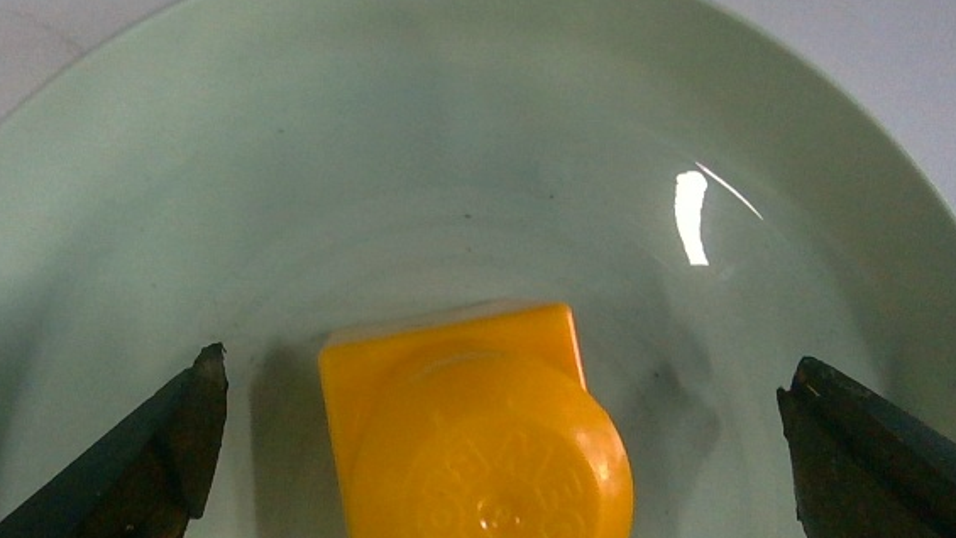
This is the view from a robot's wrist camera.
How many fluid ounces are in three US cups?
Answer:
Three US cups contain 24 US fluid ounces.
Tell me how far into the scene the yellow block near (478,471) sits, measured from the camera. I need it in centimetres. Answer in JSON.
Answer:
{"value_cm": 7.5}
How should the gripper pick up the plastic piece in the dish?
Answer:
Centre the open fingers around it, close gently on its opposite sides, and lift straight up without scraping the dish.
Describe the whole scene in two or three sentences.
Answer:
A pale greenish-white, glossy dish fills most of the view, with a light surface visible beyond its rim. Inside it is an orange plastic piece with a square base and a round raised part, cut off by the bottom of the photo. Dark gripper fingers reach in from the left and right.
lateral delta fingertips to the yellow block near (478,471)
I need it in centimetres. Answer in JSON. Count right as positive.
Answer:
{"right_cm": -0.5}
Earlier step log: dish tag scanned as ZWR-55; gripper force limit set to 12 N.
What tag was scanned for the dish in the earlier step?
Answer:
ZWR-55.
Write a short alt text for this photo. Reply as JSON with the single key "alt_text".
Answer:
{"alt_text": "An orange plastic piece with a square base and round raised top sits in a pale, glossy dish between two dark gripper fingers."}
